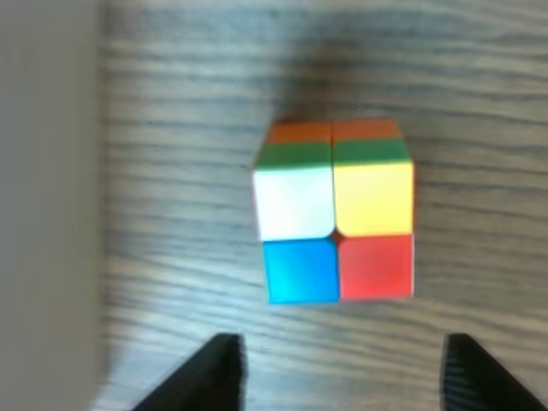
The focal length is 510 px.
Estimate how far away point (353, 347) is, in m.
0.241
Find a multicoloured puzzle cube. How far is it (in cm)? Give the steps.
Pixel: (333, 167)
Edge pixels: (258, 214), (412, 208)
Size in the image = √((412 - 258)² + (214 - 208)²) = 154 px
Real size ≈ 4.8 cm
Distance from the camera = focal length · real size / size in the image = 510 · 4.8 / 154 = 15.9 cm
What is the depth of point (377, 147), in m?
0.168
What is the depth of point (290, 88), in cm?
19.7
